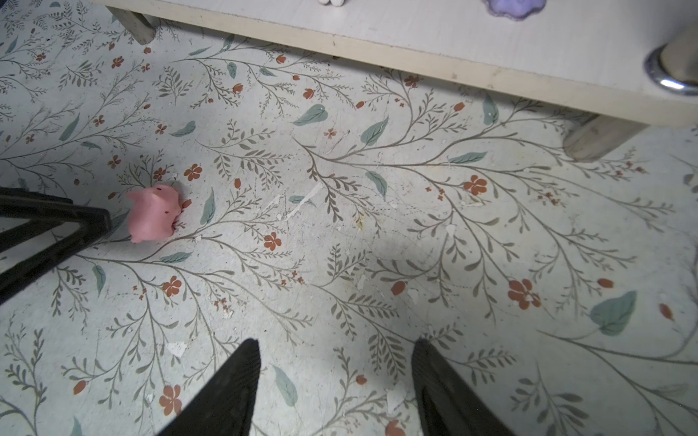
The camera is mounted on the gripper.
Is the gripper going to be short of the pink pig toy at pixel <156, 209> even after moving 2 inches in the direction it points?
yes
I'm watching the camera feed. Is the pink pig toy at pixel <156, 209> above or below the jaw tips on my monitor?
The pink pig toy at pixel <156, 209> appears above the jaw tips in the 2D image.
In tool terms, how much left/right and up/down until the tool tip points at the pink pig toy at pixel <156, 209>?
Just 5.5 inches to the left and 0.0 inches up.
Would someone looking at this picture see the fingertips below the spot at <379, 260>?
Yes.
